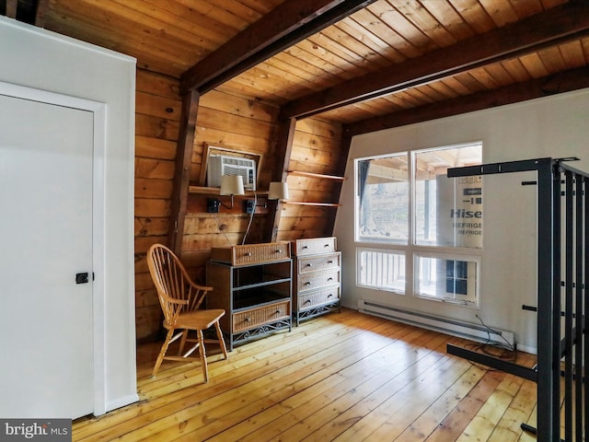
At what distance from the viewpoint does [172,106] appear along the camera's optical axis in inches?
111

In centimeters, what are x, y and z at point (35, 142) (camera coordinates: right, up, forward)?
(-150, 46, 184)

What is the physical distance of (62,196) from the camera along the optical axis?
193 cm

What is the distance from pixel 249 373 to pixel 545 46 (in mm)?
3191

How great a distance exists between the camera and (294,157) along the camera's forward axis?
3898 millimetres

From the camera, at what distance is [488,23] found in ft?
6.84

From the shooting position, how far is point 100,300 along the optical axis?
207cm

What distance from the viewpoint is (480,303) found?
3328 millimetres

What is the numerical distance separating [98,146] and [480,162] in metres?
3.49

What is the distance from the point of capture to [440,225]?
3.64m

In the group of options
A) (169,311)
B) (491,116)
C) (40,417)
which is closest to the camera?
(40,417)

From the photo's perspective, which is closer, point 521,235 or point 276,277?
point 521,235

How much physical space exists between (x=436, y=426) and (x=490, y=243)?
1991 millimetres

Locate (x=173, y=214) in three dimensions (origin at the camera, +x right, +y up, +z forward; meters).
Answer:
(-1.16, 0.07, 3.03)

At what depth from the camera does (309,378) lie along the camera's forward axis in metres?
2.57

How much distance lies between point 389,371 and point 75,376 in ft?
7.60

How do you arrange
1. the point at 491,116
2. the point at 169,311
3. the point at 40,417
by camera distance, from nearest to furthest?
the point at 40,417 < the point at 169,311 < the point at 491,116

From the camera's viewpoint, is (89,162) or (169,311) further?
(169,311)

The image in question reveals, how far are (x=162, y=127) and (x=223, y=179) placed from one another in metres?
0.68

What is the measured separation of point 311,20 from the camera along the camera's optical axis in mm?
1830

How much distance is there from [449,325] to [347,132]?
2738 millimetres

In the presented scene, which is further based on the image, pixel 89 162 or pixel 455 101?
pixel 455 101

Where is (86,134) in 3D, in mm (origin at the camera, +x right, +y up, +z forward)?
(-1314, 545, 2008)
